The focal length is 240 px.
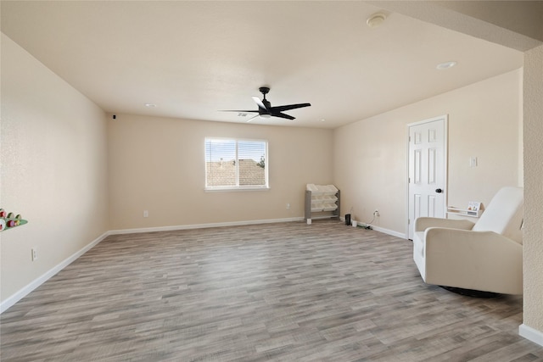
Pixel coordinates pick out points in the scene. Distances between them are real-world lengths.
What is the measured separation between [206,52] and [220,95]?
1.28 m

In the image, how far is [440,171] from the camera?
3.81m

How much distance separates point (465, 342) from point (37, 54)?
454cm

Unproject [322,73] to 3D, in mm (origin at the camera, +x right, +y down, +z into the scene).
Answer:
(630, -1322, 2951)

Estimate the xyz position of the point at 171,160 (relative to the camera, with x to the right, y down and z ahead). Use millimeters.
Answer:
(-2137, -437, 5156)

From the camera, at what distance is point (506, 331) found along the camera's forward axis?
180cm

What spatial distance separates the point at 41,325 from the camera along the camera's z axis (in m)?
1.89

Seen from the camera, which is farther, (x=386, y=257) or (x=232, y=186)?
(x=232, y=186)

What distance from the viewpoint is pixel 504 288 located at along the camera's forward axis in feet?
7.20

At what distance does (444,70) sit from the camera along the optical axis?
2.88m

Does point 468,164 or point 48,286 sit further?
point 468,164

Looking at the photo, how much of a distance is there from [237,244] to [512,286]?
3368mm

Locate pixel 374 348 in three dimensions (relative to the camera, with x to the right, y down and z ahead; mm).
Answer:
(703, 1140, 1641)

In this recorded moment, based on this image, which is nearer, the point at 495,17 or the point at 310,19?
the point at 495,17

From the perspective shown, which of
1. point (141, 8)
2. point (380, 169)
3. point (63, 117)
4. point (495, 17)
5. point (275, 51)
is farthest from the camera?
point (380, 169)

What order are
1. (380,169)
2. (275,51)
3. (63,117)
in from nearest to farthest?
(275,51)
(63,117)
(380,169)

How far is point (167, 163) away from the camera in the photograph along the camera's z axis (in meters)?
5.13

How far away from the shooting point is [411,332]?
1798mm

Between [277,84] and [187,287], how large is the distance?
2.74 metres

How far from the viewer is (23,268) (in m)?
2.35

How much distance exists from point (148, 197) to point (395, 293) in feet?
15.4

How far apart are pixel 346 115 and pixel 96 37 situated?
432 cm

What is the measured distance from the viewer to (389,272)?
290cm
